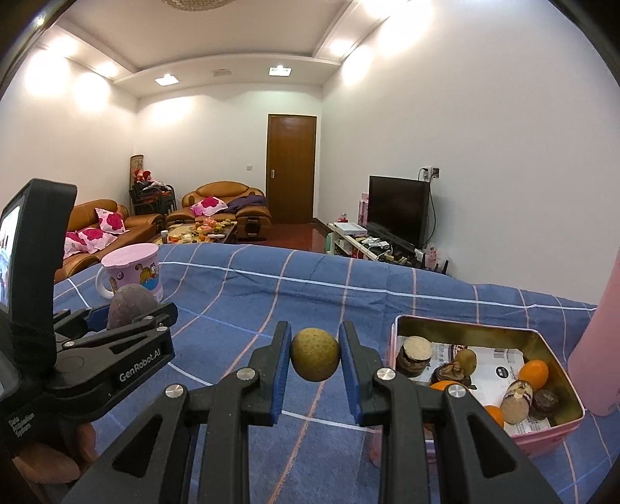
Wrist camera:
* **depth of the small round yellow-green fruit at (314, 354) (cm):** 10.6
